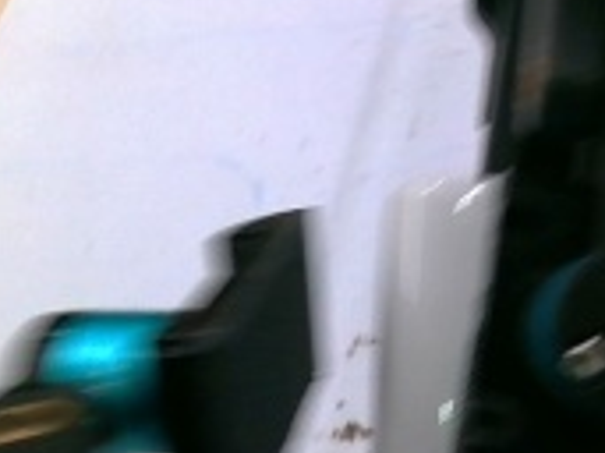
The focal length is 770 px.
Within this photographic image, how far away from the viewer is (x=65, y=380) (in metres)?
0.076

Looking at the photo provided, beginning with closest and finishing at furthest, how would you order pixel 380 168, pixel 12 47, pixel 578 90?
pixel 578 90
pixel 380 168
pixel 12 47

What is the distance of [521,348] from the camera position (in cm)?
10.0

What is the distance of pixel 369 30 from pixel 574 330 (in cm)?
28.9

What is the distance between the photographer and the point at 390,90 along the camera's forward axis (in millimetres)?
341

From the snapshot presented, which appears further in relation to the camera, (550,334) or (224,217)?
(224,217)

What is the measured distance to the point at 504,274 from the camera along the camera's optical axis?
102 millimetres

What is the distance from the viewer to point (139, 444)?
7.6 cm

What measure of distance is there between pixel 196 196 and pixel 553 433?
0.273 meters

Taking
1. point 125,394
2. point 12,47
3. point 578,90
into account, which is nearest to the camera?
point 125,394

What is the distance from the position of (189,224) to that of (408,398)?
0.246 metres

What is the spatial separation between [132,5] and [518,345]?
0.389 meters

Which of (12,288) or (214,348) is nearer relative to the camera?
(214,348)

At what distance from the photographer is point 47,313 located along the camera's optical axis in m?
0.361

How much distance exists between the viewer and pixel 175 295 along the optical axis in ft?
1.104

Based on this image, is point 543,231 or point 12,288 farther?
point 12,288

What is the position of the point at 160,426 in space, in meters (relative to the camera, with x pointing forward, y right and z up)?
(0.078, -0.013, -0.019)

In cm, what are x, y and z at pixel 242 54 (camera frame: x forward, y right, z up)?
(39.1, -2.7, 8.3)

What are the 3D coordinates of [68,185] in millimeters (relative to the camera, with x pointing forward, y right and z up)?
(395, -106, 19)

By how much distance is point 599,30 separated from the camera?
0.316 ft

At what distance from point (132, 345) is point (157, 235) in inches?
11.07

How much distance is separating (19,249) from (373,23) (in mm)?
194

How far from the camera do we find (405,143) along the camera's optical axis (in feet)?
1.060
